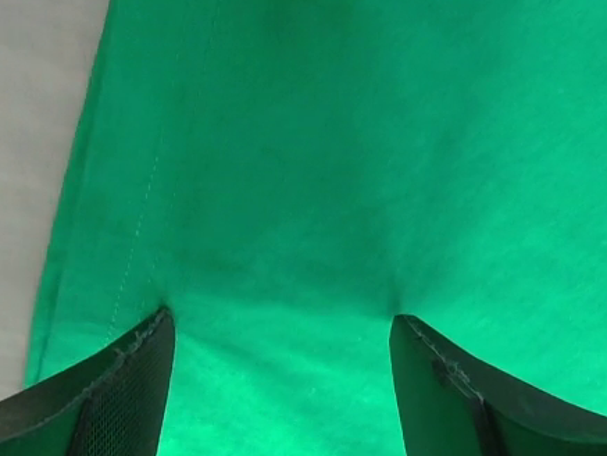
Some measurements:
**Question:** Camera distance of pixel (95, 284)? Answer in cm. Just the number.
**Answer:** 14.5

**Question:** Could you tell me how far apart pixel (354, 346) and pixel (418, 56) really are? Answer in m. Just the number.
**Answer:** 0.082

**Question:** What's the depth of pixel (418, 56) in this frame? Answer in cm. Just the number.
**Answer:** 12.5

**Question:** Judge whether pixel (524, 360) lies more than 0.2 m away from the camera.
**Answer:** No

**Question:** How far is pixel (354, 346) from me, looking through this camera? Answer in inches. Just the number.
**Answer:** 6.3

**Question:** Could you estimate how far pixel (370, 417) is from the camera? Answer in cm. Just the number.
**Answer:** 17.3

